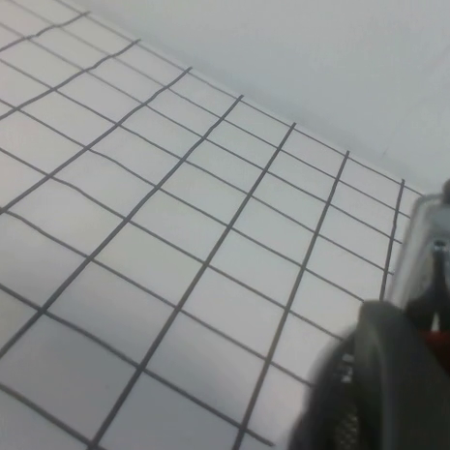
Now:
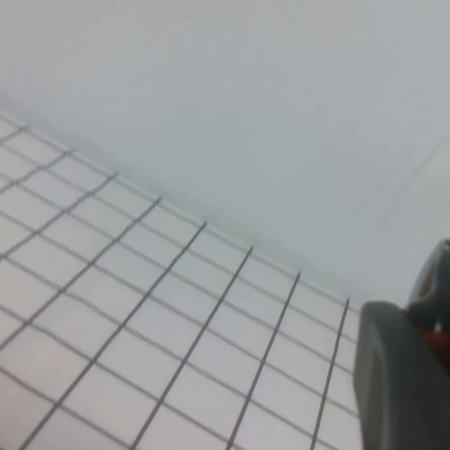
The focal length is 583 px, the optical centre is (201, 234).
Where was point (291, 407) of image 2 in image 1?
[350, 279]
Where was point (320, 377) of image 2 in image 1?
[380, 252]
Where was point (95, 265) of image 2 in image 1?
[122, 126]
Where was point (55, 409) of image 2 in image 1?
[88, 262]
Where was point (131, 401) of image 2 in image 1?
[171, 260]
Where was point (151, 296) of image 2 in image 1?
[187, 161]
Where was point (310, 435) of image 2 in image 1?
hidden
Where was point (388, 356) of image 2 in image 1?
on the gripper
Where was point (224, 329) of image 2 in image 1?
[270, 198]
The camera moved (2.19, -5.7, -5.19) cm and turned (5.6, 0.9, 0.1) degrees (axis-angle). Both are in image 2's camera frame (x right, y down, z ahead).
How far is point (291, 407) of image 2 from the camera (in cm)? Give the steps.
Same point in image 1: (350, 279)
Lens distortion: small
Corrected for the turn = (350, 279) rotated by (-5.6, -0.9, -0.1) degrees = (342, 336)
Parallax in y = 336 - 407 = -71 px
Pixels from centre = 336 - 234 = 102 px
Depth = (focal length · move down - pixels from centre · move ahead) / parallax = (583 · (-5.7) - 102 · (-5.19)) / (-71) = (-3323.1 - (-529.38)) / (-71) = -2793.72 / (-71) = 39.3 cm
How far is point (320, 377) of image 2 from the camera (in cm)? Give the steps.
Same point in image 1: (380, 252)
Lens distortion: small
Corrected for the turn = (380, 252) rotated by (-5.6, -0.9, -0.1) degrees = (371, 309)
Parallax in y = 309 - 377 = -68 px
Pixels from centre = 309 - 234 = 75 px
Depth = (focal length · move down - pixels from centre · move ahead) / parallax = (583 · (-5.7) - 75 · (-5.19)) / (-68) = (-3323.1 - (-389.25)) / (-68) = -2933.85 / (-68) = 43.1 cm
